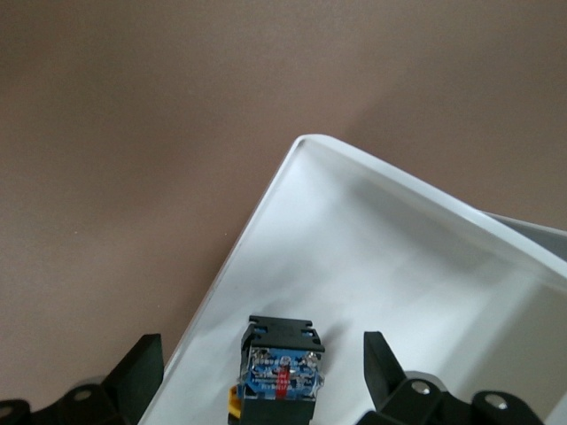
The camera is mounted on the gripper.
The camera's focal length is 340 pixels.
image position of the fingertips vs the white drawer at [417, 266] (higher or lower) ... Lower.
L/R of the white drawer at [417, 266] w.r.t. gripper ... Right.
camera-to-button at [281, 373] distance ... 14.6cm.
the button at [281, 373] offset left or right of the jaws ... Right 0.9cm.
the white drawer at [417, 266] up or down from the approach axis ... Up.
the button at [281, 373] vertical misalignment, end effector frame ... Down 0.7cm.
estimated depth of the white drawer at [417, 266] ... 17.3cm.
